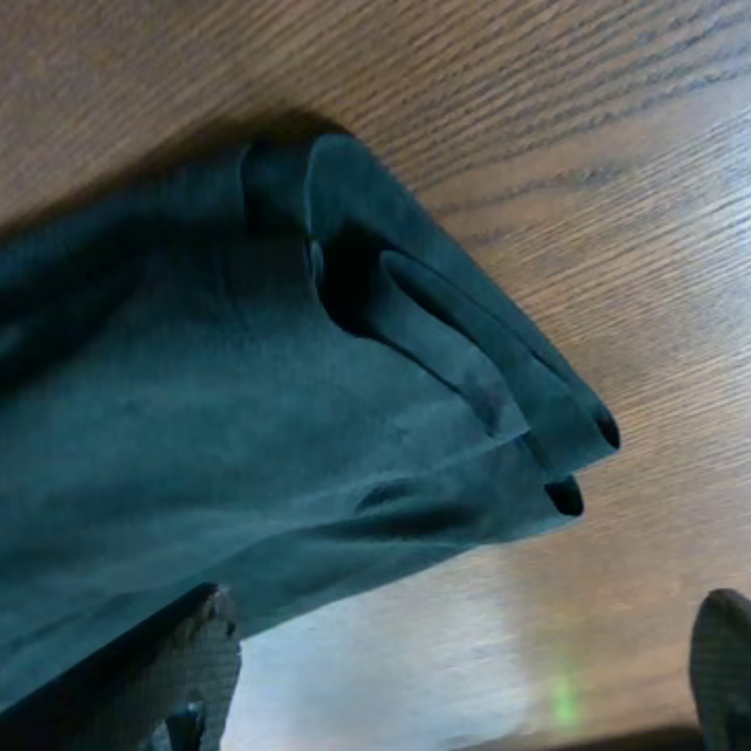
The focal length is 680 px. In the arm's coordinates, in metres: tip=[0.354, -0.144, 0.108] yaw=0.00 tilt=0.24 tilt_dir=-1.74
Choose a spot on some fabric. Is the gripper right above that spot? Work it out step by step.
Fabric: pixel (226, 389)
Going straight down, the gripper lands at: (483, 240)
Error right in the picture ≈ -0.069 m
Error up in the picture ≈ -0.032 m
Picture right, in the arm's axes = (cos(yaw), sin(yaw)) = (cos(0.00), sin(0.00)) = (1.000, 0.000)
Picture up, in the arm's axes = (-sin(yaw), cos(yaw)) = (0.000, 1.000)
Move = error right * picture right + error up * picture up = -0.069 * (1.000, 0.000) + (-0.032) * (0.000, 1.000) = (-0.069, -0.032) m
New position = tip + move = (0.354, -0.144) + (-0.069, -0.032) = (0.285, -0.176) m
Length of the move = sqrt((-0.069)^2 + (-0.032)^2) = 0.076 m
Lined up (within 0.02 m)? 0.076 >= 0.02, so no
